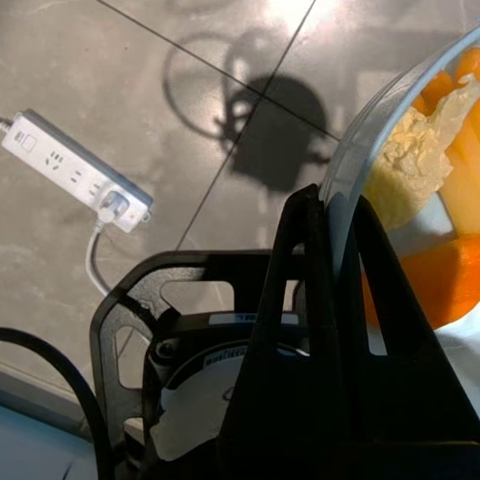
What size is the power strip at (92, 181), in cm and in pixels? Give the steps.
True size ~ 21.6 cm
Endpoints: (11, 124), (147, 219)
Apparent size = sqrt((147 - 11)**2 + (219 - 124)**2) = 166 px
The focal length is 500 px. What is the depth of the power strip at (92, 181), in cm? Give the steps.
Depth = focal length * true size / apparent size = 500 * 21.6 / 166 = 65.1 cm
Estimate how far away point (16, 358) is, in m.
0.837
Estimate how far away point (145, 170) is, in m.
0.715
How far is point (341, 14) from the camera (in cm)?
64.9
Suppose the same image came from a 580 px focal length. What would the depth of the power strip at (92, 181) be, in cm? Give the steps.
Depth = focal length * true size / apparent size = 580 * 21.6 / 166 = 75.5 cm
